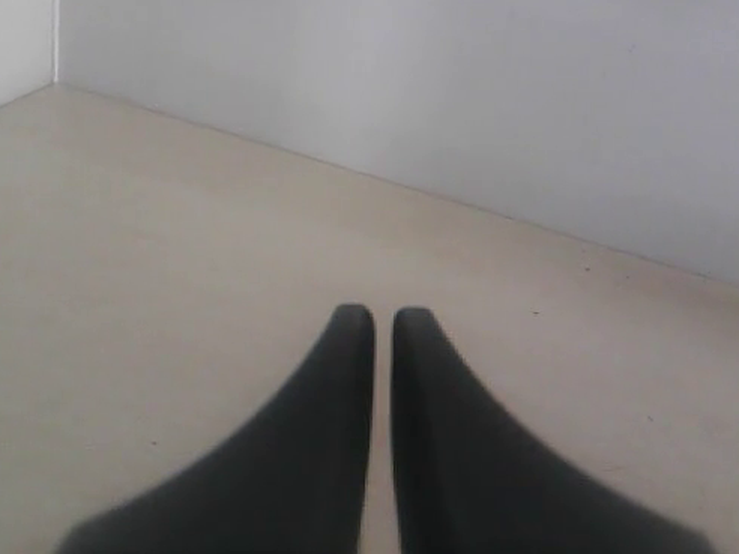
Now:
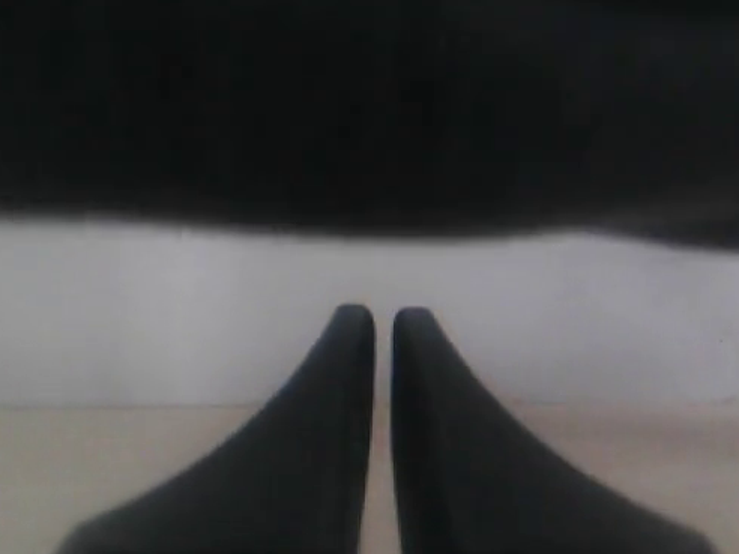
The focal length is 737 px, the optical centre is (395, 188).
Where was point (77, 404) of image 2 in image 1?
[231, 131]
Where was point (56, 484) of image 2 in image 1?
[201, 198]
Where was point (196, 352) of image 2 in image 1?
[357, 113]
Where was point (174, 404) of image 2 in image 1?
[323, 160]
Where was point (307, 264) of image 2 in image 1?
[499, 53]
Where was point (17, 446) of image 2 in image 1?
[169, 153]
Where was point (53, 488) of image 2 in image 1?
[197, 201]
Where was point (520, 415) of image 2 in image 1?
[682, 281]
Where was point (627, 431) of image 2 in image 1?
out of view
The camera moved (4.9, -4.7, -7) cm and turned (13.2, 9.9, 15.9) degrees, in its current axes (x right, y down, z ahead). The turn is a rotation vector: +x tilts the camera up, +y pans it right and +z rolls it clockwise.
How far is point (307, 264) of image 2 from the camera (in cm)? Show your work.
Match in image 1: (499, 53)
Lens distortion: small
Corrected for the turn = (499, 53) rotated by (-13.2, -9.9, -15.9) degrees = (355, 218)
Parallax in x = 355 − 307 = 48 px
Pixels from centre = 355 − 395 = -40 px
Depth = (focal length × move right − pixels from centre × move ahead) ÷ parallax = (737 × 4.9 − (-40) × (-7)) ÷ 48 = (3611.3 − 280) ÷ 48 = 3331.3 ÷ 48 = 69.4 cm
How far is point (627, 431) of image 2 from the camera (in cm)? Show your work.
Match in image 1: out of view, so can't triangulate
Estimated depth ≈ 68.9 cm
